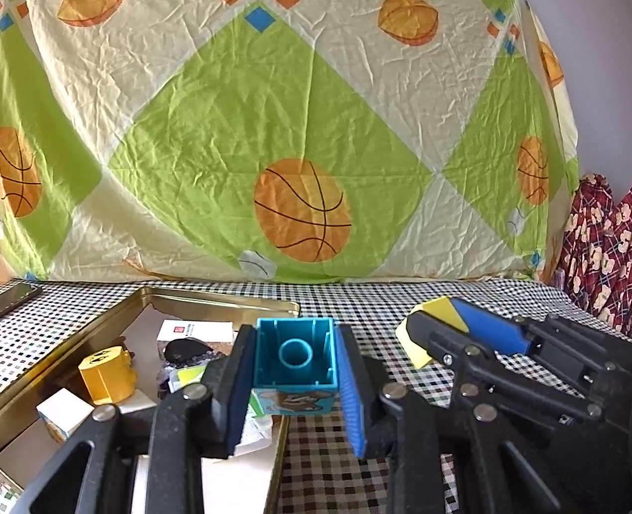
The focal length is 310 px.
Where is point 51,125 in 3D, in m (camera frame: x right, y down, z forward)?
(-0.430, -0.219, 0.323)

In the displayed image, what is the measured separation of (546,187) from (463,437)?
0.761 meters

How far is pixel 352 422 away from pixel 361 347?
0.276m

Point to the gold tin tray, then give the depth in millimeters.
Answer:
(53, 364), 167 millimeters

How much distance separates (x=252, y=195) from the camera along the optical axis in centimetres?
43.7

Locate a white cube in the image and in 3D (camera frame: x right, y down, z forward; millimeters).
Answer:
(63, 412), at (-166, 106, 130)

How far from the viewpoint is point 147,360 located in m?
0.257

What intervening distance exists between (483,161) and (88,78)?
28.35 inches

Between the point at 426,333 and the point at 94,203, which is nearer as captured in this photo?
the point at 426,333

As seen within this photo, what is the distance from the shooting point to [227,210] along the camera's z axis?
435 millimetres

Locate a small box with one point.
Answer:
[195,331]

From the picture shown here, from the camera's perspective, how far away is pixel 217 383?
82 millimetres

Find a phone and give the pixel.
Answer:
(2, 306)

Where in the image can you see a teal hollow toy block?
[294, 357]

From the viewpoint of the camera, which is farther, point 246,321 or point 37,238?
point 37,238

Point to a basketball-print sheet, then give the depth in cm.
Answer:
(294, 116), 41.9 cm

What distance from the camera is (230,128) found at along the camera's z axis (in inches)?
15.79

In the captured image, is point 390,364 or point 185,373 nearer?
point 185,373

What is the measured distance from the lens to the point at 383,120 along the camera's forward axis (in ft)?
1.496

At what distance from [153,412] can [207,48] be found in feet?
1.544

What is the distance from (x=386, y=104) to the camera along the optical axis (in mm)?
450

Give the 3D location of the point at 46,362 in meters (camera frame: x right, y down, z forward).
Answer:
(-0.212, 0.085, 0.160)

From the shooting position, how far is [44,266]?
365 millimetres
